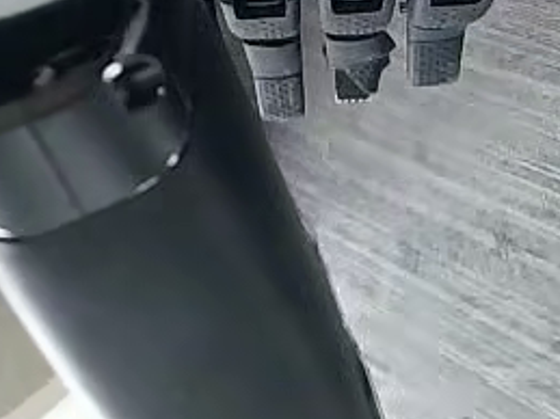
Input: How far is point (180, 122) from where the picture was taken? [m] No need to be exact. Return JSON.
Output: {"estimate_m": 0.07}
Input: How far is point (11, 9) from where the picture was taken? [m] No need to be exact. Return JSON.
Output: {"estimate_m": 0.06}
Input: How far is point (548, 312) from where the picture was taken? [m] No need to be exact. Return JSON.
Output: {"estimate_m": 0.77}
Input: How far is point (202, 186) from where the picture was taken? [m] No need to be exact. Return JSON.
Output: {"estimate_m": 0.07}
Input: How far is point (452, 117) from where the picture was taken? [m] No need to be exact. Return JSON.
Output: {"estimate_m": 0.73}
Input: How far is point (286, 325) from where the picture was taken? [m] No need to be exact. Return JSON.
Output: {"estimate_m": 0.08}
